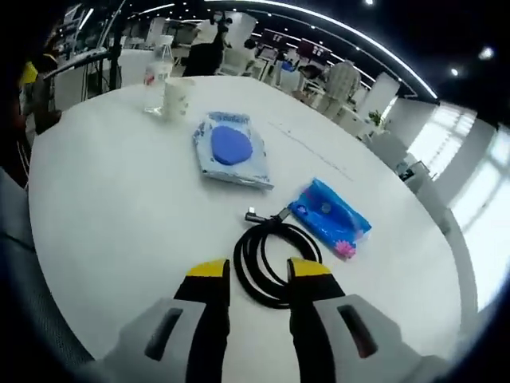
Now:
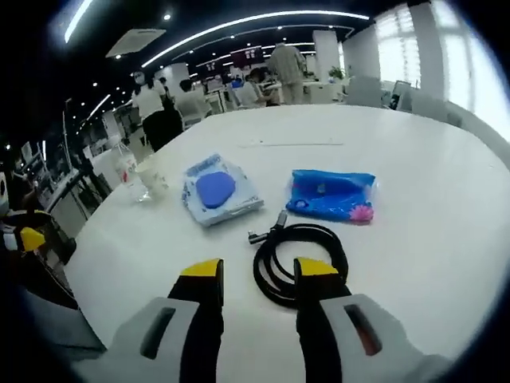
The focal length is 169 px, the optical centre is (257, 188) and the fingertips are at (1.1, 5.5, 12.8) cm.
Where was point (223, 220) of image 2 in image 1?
[226, 181]
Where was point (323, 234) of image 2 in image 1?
[309, 247]
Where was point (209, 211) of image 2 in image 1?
[217, 163]
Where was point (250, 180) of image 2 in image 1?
[267, 159]
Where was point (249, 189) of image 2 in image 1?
[264, 167]
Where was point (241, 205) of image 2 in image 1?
[252, 178]
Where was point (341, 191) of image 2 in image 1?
[339, 220]
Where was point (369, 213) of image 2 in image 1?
[350, 252]
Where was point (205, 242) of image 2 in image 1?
[200, 193]
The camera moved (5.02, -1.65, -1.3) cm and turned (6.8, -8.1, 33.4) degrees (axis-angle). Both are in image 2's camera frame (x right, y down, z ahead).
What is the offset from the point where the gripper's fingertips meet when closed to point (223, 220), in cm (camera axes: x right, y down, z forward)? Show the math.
Match in image 1: (226, 181)
Lens distortion: small
Without the rotation = (226, 181) rotated by (-6.8, 8.1, -33.4) degrees = (256, 211)
Disparity in x = 256 - 223 = 33 px
Pixels from centre = 256 - 257 = -1 px
Depth = (focal length × move right - pixels from centre × move ahead) / disparity = (169 × 5.02 - (-1) × (-1.3)) / 33 = (848.38 - 1.3) / 33 = 847.08 / 33 = 25.7 cm
Right of the camera ≈ -5.3 cm
Down from the camera ≈ 5.0 cm
From the fingertips = (right, down, depth) - fingertips = (-5.3, 5.0, 25.7) - (1.1, 5.5, 12.8) = (-6.4, -0.5, 12.9) cm
Between the fingers? no
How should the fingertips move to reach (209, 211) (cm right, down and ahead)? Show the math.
Match in image 1: (217, 163)
Lens distortion: small
Without the rotation = (217, 163) rotated by (-6.8, 8.1, -33.4) degrees = (239, 201)
Disparity in x = 239 - 209 = 30 px
Pixels from centre = 239 - 257 = -18 px
Depth = (focal length × move right - pixels from centre × move ahead) / disparity = (169 × 5.02 - (-18) × (-1.3)) / 30 = (848.38 - 23.4) / 30 = 824.98 / 30 = 27.5 cm
Right of the camera ≈ -8.2 cm
Down from the camera ≈ 3.8 cm
From the fingertips = (right, down, depth) - fingertips = (-8.2, 3.8, 27.5) - (1.1, 5.5, 12.8) = (-9.3, -1.7, 14.7) cm
Between the fingers? no
